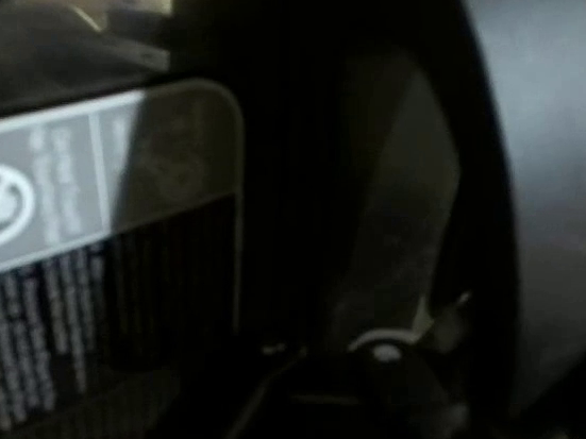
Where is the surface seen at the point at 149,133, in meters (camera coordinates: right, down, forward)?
(-0.018, -0.011, 0.105)

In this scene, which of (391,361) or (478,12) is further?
(391,361)

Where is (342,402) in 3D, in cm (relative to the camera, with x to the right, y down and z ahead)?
(0.7, 2.7, 11.4)

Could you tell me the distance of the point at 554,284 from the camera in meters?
0.102

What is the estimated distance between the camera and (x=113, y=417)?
12.8 centimetres

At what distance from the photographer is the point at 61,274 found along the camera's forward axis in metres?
0.108

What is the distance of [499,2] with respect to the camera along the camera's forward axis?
9.0 cm

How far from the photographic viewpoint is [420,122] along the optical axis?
4.49 inches

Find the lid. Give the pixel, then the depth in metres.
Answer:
(119, 220), 0.110 metres

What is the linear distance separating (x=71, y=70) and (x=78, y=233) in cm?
2.3

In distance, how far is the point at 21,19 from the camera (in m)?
0.088

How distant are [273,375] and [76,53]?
5.6cm

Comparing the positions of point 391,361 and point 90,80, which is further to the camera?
point 391,361

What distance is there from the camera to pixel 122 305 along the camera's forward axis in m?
0.118

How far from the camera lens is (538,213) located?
9.6cm

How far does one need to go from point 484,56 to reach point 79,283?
6.2 cm
